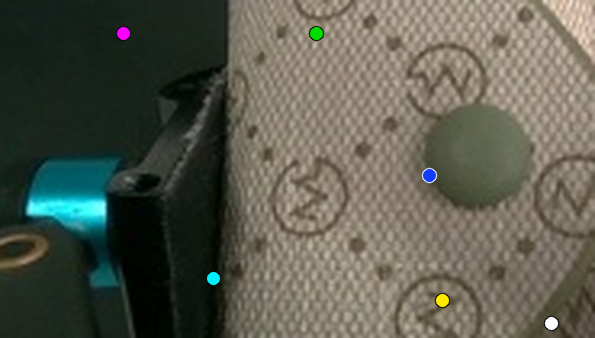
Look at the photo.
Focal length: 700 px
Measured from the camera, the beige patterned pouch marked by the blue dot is 3.2 inches away.
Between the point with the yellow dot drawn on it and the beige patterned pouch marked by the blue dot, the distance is 0.6 inches.
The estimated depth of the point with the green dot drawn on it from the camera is 3.5 inches.
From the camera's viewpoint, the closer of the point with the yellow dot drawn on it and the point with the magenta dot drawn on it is the point with the yellow dot drawn on it.
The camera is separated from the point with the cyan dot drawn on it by 3.5 inches.
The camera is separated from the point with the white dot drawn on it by 3.0 inches.
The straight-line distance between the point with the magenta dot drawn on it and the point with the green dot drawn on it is 3.7 inches.
